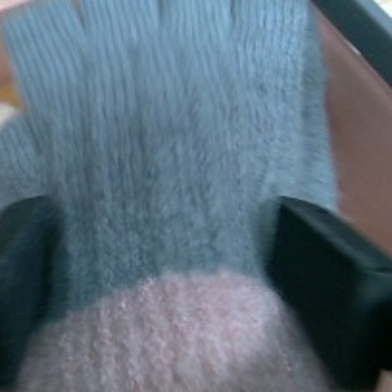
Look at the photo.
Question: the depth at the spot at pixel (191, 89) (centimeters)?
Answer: Approximately 10.6 centimeters.

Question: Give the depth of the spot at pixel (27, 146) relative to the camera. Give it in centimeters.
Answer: About 10.2 centimeters from the camera.

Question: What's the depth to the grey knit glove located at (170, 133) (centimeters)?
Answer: The depth is 10.0 centimeters.

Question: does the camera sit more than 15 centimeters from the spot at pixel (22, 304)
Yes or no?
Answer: No.

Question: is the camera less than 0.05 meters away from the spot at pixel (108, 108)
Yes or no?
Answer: No.

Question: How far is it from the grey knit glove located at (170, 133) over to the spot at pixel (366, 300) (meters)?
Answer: About 0.054 meters apart.

